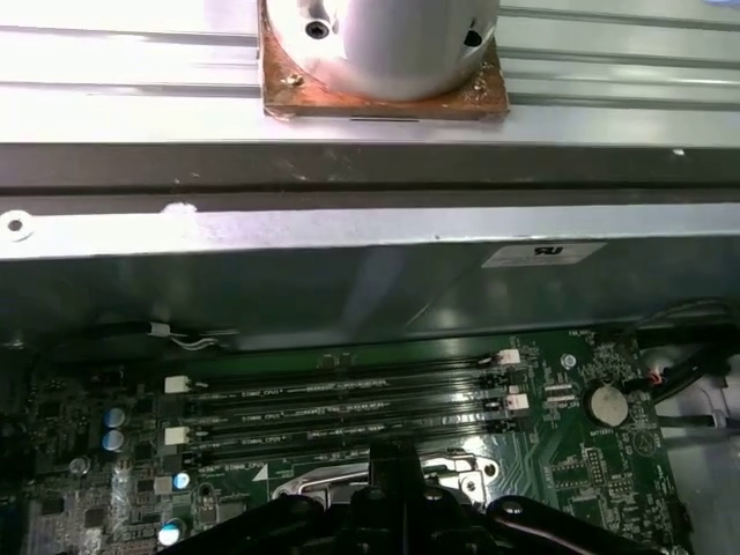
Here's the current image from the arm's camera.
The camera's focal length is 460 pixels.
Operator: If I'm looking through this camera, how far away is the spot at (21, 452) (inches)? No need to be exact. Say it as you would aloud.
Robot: seven inches
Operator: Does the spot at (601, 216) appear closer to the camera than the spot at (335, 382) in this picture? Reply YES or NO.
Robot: YES
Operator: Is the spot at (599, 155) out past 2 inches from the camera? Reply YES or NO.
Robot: YES
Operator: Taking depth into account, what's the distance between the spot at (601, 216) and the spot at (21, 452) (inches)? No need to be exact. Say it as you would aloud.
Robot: nine inches
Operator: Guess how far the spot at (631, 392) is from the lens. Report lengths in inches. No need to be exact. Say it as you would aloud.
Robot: nine inches
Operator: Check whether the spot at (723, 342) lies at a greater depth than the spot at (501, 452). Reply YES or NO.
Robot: YES
